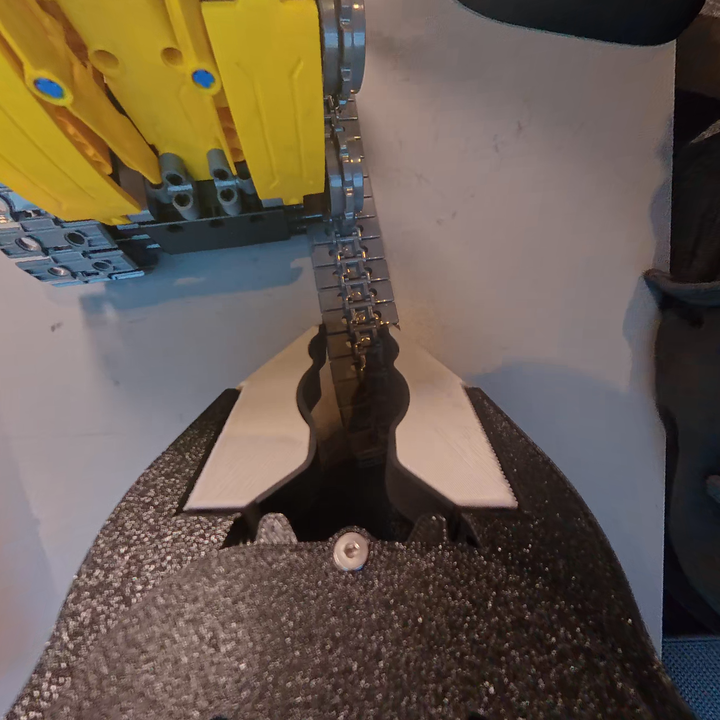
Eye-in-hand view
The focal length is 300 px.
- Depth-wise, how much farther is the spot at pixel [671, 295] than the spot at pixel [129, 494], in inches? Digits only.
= 4.4
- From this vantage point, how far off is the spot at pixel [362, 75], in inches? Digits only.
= 4.2
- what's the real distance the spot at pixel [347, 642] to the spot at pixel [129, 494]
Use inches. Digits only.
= 2.1
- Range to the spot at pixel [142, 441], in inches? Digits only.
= 5.4
